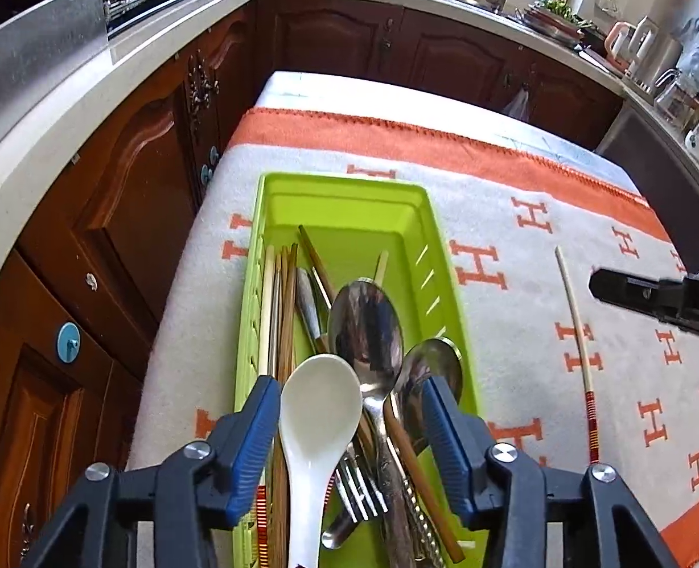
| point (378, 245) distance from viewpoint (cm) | 26 |
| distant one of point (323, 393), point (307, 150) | point (307, 150) |
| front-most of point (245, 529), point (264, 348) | point (245, 529) |
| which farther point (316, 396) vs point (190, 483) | point (316, 396) |
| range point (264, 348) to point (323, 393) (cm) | 5 |
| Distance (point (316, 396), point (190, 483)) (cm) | 10 |
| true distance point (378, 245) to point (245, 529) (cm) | 21 |
